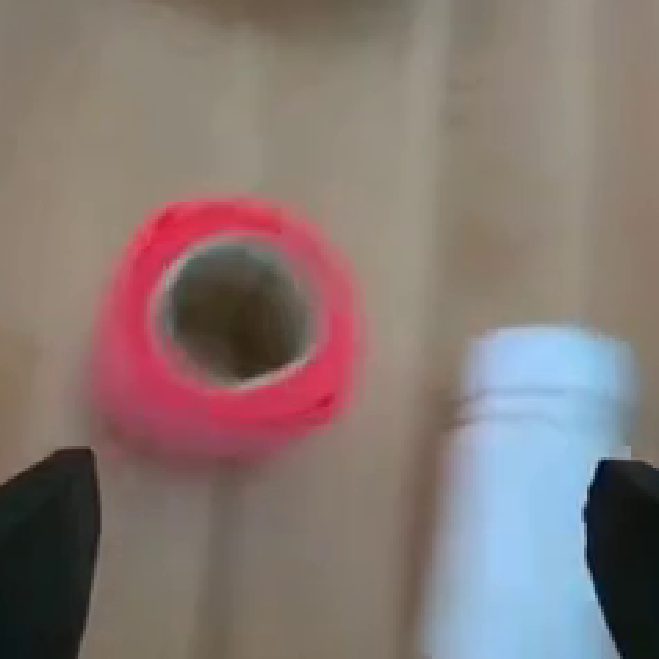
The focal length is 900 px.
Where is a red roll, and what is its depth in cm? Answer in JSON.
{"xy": [228, 353], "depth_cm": 19.5}
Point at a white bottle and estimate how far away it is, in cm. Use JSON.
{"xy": [516, 632], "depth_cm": 17.9}
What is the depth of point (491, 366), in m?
0.202
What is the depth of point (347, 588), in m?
0.208
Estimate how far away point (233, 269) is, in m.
0.176
